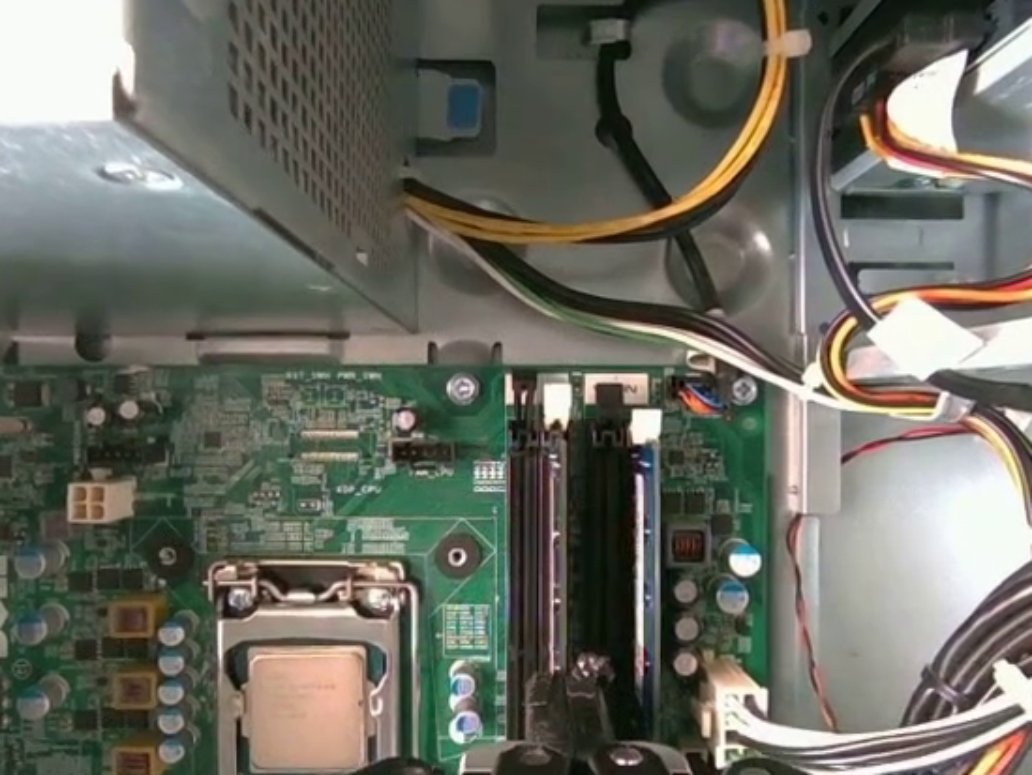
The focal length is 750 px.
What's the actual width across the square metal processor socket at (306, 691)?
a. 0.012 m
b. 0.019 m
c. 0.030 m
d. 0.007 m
c.

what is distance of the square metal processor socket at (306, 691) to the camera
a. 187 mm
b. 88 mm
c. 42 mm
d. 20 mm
a.

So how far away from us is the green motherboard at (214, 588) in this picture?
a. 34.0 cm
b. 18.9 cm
b.

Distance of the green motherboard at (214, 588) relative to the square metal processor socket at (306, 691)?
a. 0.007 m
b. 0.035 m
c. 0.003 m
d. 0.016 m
b.

